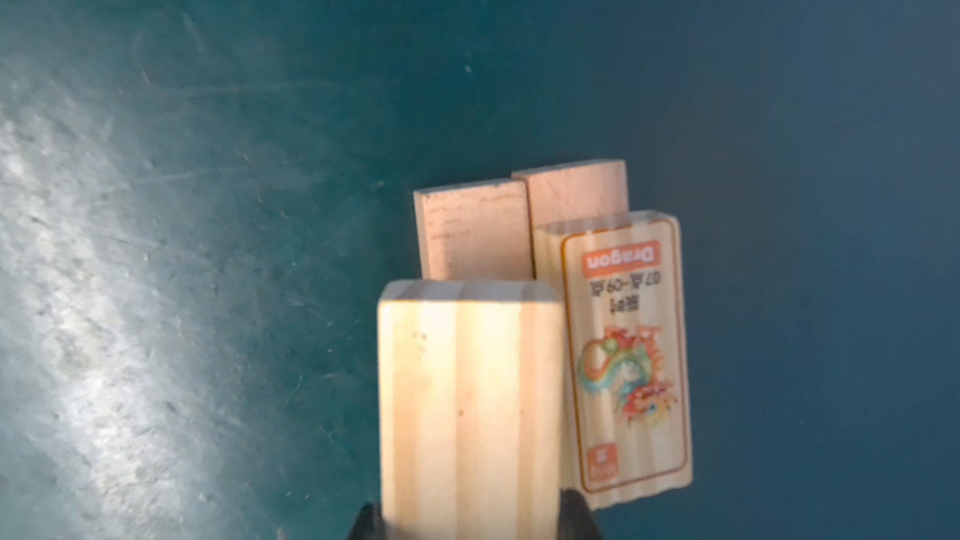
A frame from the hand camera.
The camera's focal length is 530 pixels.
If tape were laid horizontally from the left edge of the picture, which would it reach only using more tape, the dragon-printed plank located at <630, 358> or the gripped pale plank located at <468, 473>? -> the dragon-printed plank
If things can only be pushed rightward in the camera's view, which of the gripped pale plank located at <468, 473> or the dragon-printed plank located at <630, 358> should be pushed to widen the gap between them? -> the dragon-printed plank
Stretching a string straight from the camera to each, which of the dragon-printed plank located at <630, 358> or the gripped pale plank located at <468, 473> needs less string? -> the gripped pale plank
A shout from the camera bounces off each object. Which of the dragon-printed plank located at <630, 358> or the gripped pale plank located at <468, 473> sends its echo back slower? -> the dragon-printed plank
